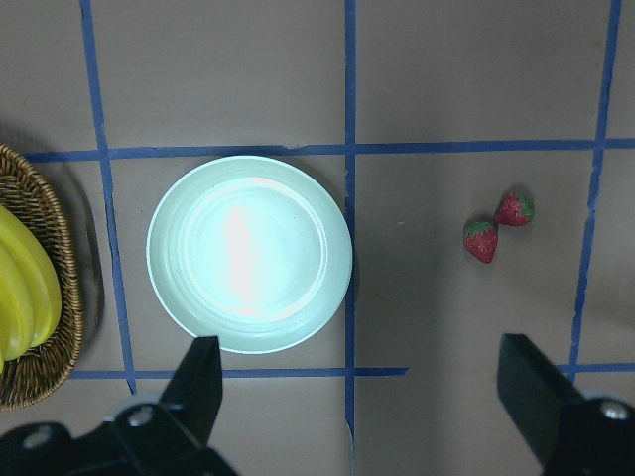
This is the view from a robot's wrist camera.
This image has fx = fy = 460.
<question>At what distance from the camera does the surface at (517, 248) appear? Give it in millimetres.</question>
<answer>approximately 471 mm</answer>
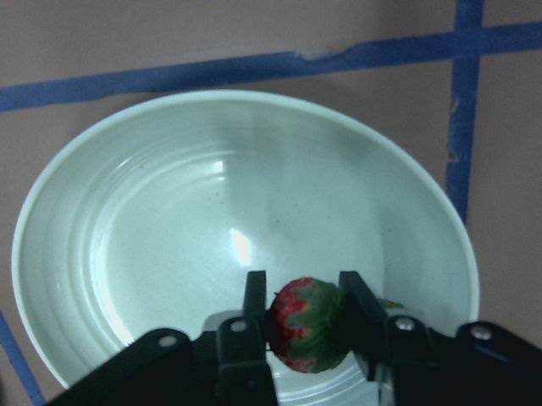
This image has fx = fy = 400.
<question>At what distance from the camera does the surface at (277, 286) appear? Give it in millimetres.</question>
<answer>approximately 187 mm</answer>
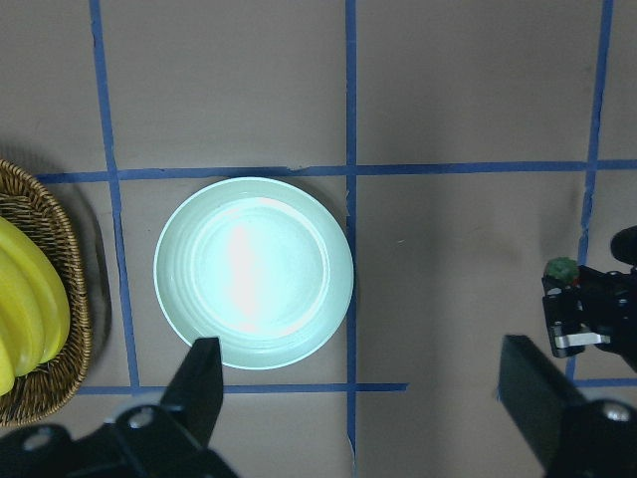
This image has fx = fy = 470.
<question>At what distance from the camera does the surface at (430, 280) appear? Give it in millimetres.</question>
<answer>approximately 489 mm</answer>
